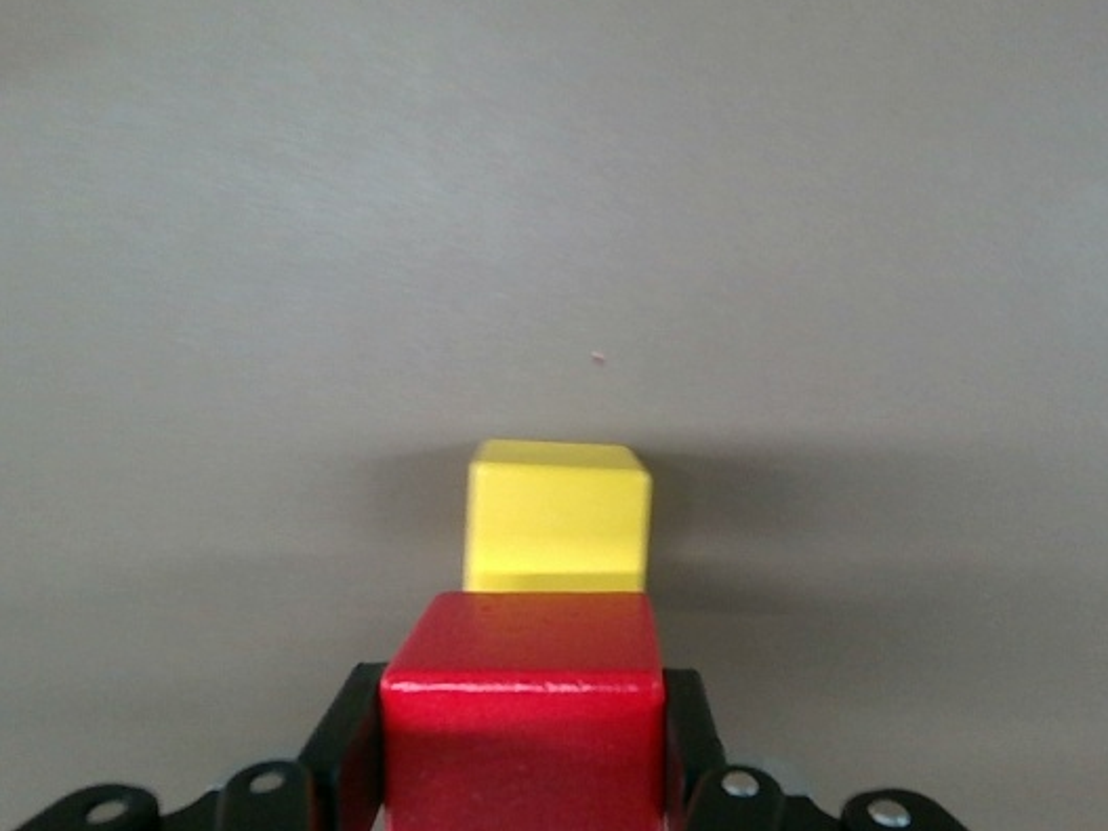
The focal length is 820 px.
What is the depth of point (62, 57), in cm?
25.4
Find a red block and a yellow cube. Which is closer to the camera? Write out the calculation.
Red block: pixel (524, 728), depth ~ 14.2 cm
Yellow cube: pixel (558, 512), depth ~ 23.4 cm
Depths: 14.2 < 23.4
Closer to the camera: red block
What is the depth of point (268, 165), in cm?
26.2
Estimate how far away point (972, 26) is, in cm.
26.9
